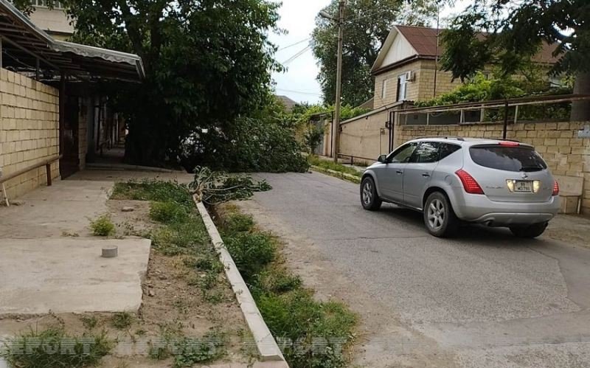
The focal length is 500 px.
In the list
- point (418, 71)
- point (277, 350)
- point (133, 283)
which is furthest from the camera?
point (418, 71)

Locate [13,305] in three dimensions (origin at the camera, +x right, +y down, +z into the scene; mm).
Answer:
(-2243, 970, 4012)

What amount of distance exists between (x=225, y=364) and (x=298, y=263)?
3350mm

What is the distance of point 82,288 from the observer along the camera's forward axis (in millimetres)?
4492

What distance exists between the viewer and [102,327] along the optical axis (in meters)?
3.73

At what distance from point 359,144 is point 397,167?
666 inches

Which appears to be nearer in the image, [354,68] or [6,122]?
[6,122]

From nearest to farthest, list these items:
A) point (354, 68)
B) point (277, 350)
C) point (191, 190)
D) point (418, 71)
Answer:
point (277, 350), point (191, 190), point (418, 71), point (354, 68)

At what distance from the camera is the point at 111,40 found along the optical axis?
673 inches

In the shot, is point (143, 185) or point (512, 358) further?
point (143, 185)

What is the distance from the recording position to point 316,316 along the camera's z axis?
4.54 metres

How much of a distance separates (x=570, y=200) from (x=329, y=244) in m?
6.64

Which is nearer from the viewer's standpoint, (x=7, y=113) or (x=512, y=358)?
(x=512, y=358)

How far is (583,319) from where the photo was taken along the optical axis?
4.84 metres

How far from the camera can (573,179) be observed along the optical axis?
37.3 feet

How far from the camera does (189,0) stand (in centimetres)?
1538

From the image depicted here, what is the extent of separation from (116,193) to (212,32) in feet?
22.9

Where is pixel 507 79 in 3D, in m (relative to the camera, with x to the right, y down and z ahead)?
(7.45, -3.68, 17.69)

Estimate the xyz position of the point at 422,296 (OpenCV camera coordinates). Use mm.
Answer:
(1359, 1197, 5375)

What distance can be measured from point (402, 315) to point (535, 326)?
1.20 metres

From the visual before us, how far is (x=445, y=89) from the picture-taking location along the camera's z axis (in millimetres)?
28406

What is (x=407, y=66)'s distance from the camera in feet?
97.2

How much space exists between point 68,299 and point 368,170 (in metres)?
7.65
